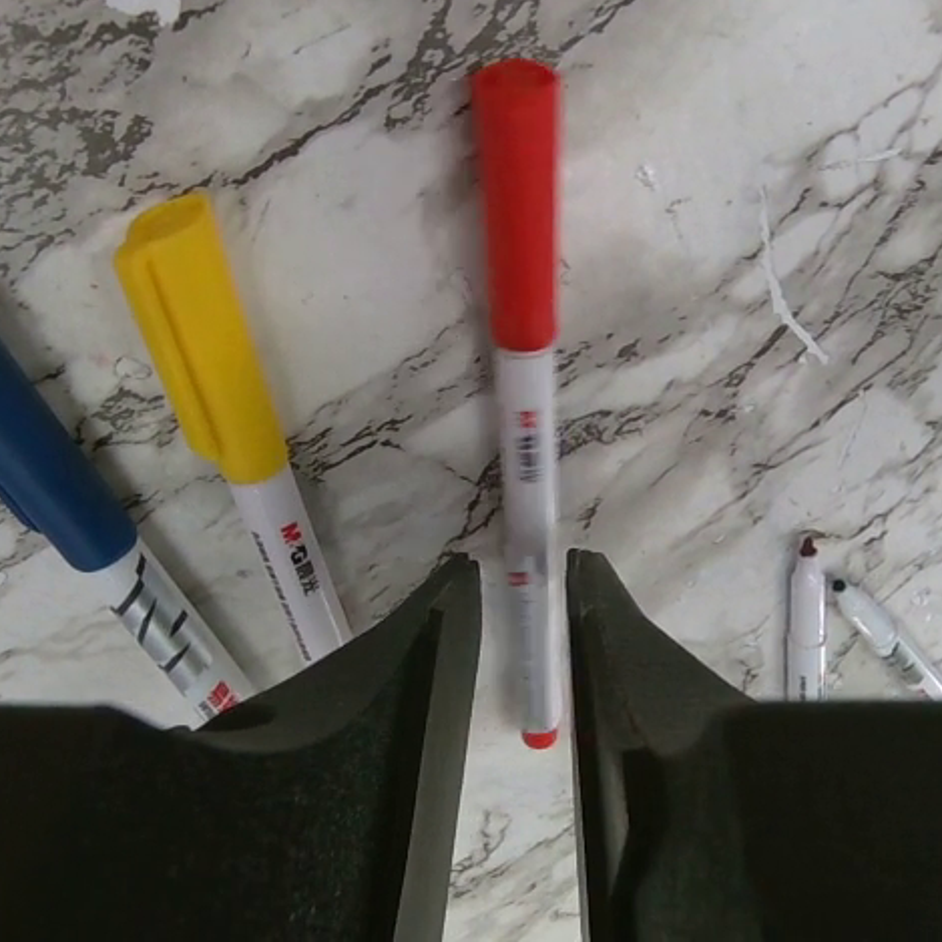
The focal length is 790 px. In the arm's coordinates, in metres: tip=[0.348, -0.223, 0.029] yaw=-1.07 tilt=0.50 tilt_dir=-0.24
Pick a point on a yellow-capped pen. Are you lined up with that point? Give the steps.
Yellow-capped pen: pixel (171, 264)
Where the gripper would land: (510, 547)
Gap right in the picture: about -0.048 m
Gap up in the picture: about 0.063 m
Picture right, in the arm's axes = (cos(yaw), sin(yaw)) = (cos(-1.07), sin(-1.07)) = (0.480, -0.877)
Picture up, in the arm's axes = (-sin(yaw), cos(yaw)) = (0.877, 0.480)
Move = gap right * picture right + gap up * picture up = -0.048 * (0.480, -0.877) + 0.063 * (0.877, 0.480) = (0.032, 0.072) m
Goal = tip + move = (0.348, -0.223) + (0.032, 0.072) = (0.380, -0.151) m
Length of the move = sqrt(0.032^2 + 0.072^2) = 0.079 m
Lined up (within 0.02 m)? 0.079 >= 0.02, so no
